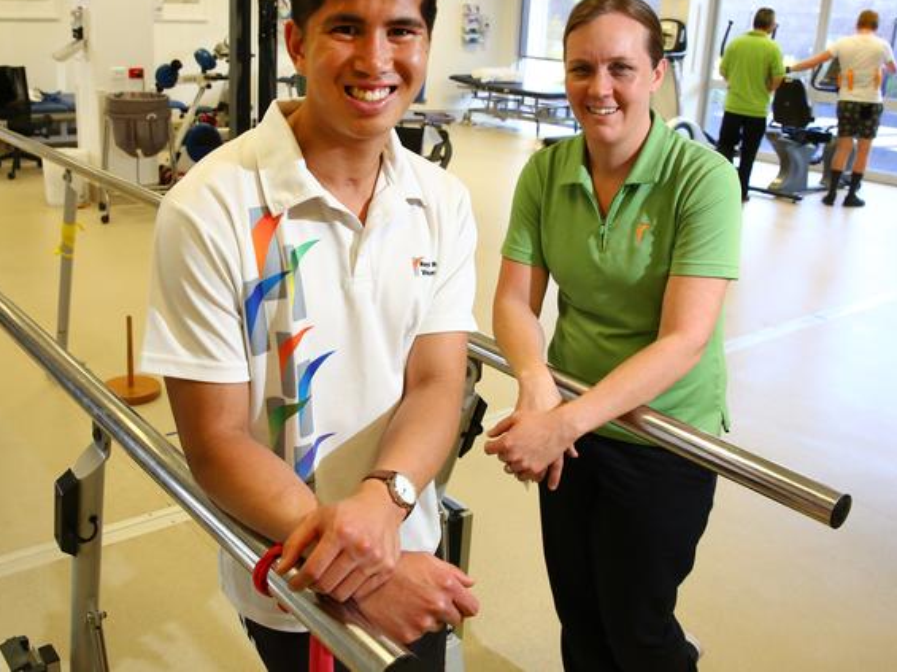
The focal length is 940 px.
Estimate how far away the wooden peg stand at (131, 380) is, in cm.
369.7
